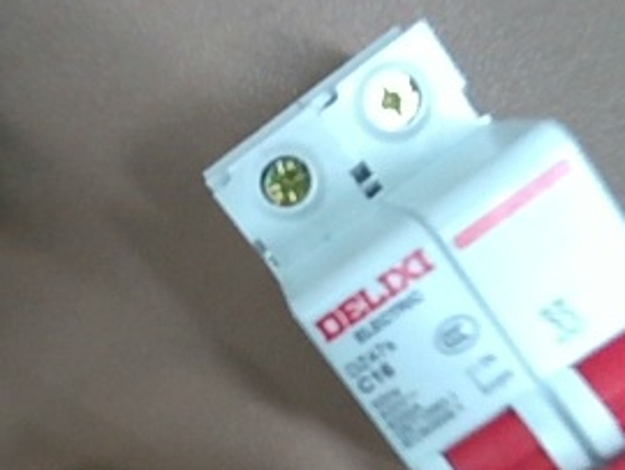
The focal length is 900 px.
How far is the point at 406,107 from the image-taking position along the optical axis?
123 mm

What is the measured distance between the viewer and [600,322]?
0.104m

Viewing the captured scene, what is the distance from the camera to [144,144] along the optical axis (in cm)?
16.1

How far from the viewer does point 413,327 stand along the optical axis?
10.3 cm

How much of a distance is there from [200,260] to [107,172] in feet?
0.076

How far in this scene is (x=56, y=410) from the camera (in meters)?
0.165

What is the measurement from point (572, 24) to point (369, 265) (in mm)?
83

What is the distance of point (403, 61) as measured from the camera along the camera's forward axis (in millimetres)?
123

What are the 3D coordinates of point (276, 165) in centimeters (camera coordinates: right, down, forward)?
(-0.5, -0.9, 12.3)

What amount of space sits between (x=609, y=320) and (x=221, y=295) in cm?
7.8

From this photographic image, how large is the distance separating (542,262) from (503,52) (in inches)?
2.80

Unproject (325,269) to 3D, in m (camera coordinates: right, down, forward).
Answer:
(0.001, 0.004, 0.109)

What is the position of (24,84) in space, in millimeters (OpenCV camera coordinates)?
(-51, -27, 157)

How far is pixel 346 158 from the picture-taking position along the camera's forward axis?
0.405ft

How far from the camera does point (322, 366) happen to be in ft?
0.555

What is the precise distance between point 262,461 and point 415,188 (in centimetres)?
7.6

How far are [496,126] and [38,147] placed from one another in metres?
0.082

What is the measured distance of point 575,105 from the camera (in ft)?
0.551

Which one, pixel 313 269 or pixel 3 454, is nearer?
pixel 313 269
